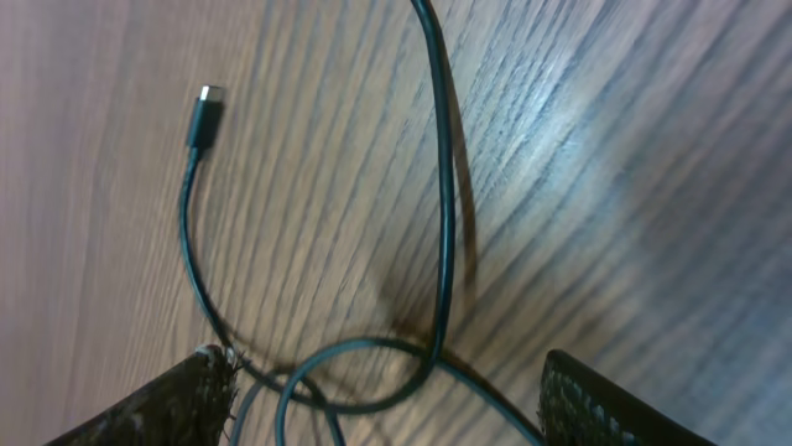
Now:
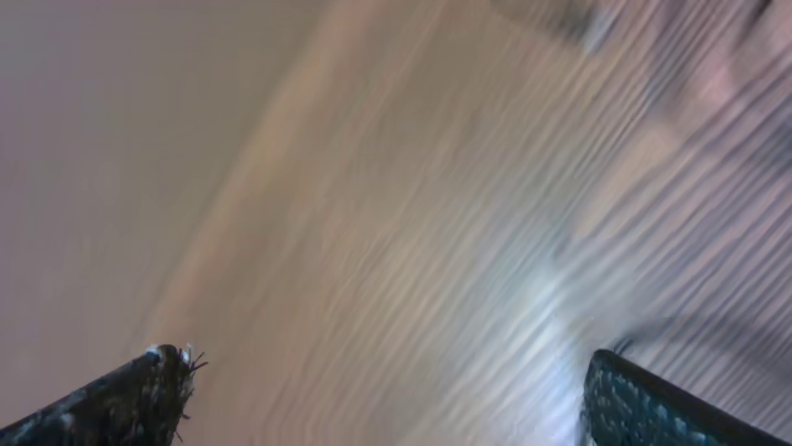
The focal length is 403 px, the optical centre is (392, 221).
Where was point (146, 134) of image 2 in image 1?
out of view
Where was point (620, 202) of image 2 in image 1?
out of view
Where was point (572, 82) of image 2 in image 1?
out of view
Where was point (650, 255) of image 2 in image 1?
out of view
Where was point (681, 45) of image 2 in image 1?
out of view
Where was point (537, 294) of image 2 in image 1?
out of view
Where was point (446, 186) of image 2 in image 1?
out of view
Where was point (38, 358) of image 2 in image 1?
out of view
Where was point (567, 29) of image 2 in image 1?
out of view
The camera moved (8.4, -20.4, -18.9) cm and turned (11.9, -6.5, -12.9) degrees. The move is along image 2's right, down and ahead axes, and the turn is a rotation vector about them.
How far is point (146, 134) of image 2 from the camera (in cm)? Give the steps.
Same point in image 1: out of view, so can't triangulate
Estimated depth ≈ 42.5 cm
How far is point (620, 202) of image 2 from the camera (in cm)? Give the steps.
Same point in image 1: out of view, so can't triangulate
Estimated depth ≈ 24.5 cm
